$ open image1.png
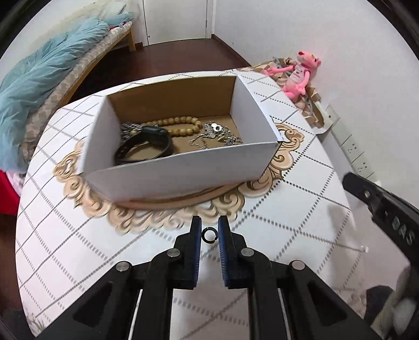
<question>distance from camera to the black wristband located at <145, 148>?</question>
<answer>211 millimeters</answer>
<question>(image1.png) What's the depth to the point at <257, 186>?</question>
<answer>191 millimeters</answer>
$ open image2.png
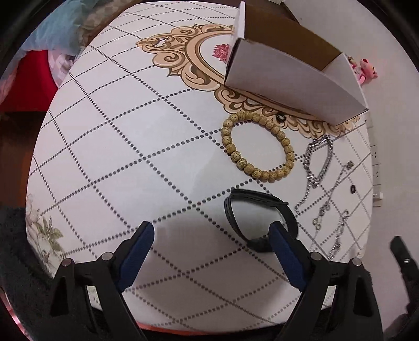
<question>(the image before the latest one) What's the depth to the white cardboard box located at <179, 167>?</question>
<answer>134 millimeters</answer>
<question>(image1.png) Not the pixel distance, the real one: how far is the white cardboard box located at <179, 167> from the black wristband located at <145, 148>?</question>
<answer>103 millimeters</answer>
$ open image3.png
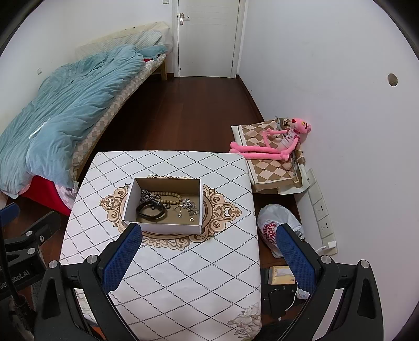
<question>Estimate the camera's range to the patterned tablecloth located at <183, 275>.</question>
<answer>325 millimeters</answer>
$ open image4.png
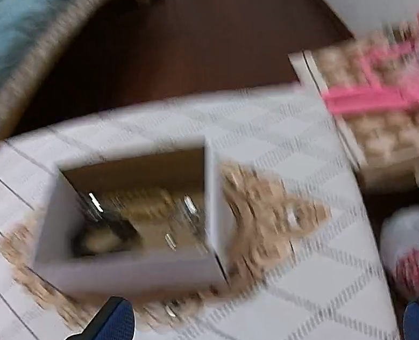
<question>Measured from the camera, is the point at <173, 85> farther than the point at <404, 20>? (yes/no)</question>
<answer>yes</answer>
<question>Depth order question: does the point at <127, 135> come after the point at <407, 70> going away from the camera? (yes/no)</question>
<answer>no</answer>
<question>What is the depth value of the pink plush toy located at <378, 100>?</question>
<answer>733 millimeters</answer>
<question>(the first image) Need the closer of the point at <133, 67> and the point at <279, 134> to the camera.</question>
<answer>the point at <279, 134></answer>
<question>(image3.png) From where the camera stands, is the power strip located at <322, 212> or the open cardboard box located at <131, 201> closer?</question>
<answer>the open cardboard box</answer>
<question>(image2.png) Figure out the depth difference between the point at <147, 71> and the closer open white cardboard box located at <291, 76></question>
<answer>35 millimeters</answer>
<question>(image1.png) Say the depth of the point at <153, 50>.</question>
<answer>1541 millimeters</answer>
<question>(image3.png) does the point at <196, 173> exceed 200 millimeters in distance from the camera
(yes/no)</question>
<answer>yes</answer>
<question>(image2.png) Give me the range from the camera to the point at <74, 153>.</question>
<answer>115 millimeters</answer>
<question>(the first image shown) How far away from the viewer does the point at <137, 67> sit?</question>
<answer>1286 millimeters</answer>
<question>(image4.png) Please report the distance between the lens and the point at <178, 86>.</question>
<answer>1346 millimeters</answer>
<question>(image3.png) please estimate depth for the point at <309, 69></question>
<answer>589 millimeters</answer>
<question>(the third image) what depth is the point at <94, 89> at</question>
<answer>649 millimeters</answer>
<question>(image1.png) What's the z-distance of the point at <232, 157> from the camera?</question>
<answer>139 millimeters</answer>
